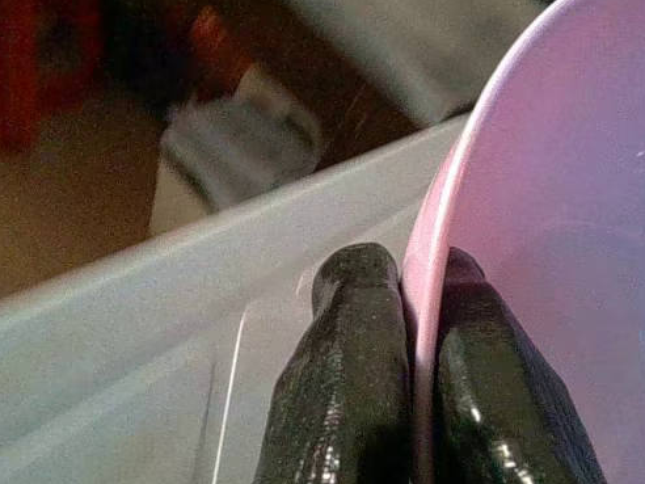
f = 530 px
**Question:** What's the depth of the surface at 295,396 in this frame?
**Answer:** Roughly 61 millimeters.

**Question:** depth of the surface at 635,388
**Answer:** Roughly 138 millimeters.

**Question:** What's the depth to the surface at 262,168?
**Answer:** Roughly 899 millimeters.

